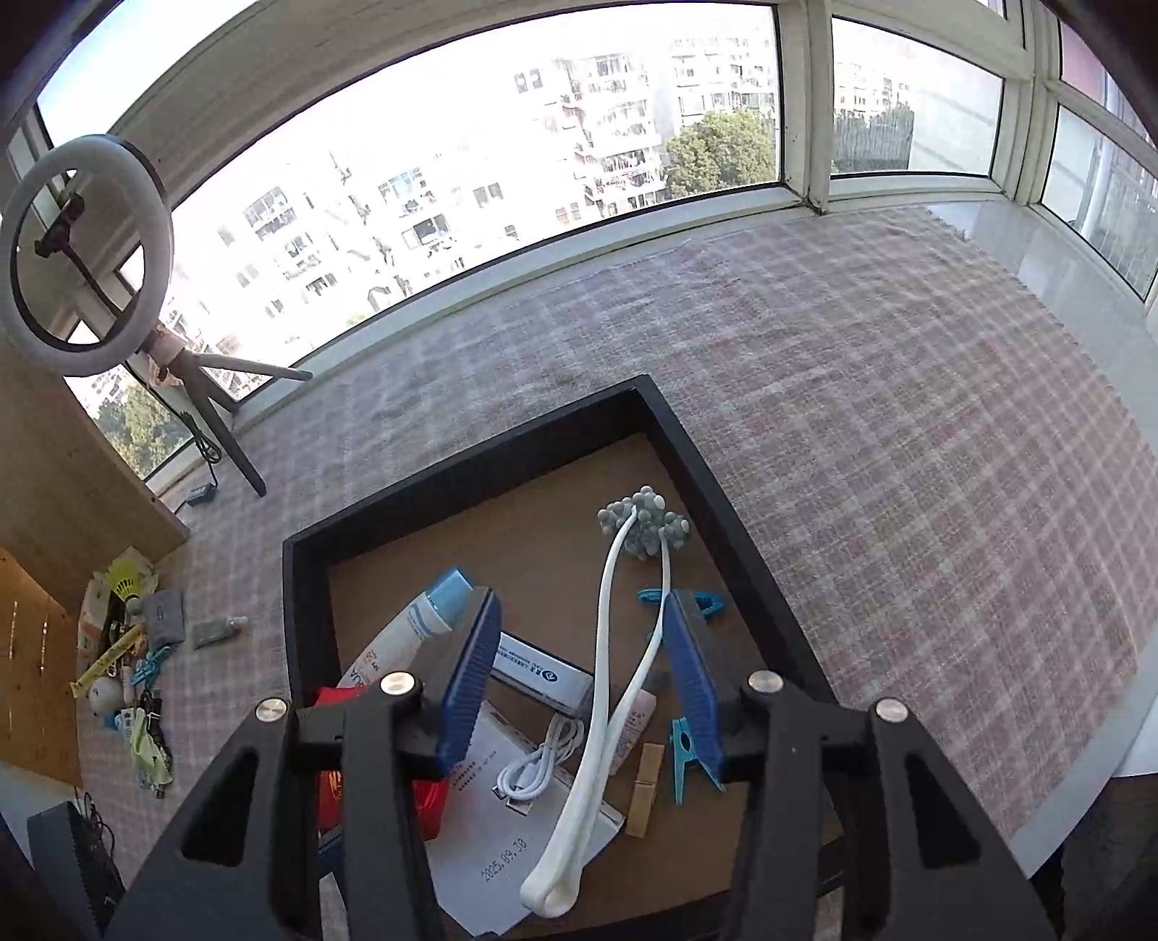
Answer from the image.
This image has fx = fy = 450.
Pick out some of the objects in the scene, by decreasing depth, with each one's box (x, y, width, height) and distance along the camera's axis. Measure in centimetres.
- black tray: [283, 375, 553, 331], 31.9 cm
- white tube with blue cap: [338, 567, 135, 121], 26.5 cm
- blue plastic clothespin: [637, 588, 90, 32], 25.7 cm
- wooden clothespin: [625, 743, 40, 95], 21.3 cm
- blue plastic clothespin: [671, 717, 54, 89], 21.1 cm
- white small box: [491, 633, 102, 84], 19.3 cm
- white usb cable: [496, 714, 88, 87], 18.6 cm
- red pouch: [315, 686, 134, 154], 17.0 cm

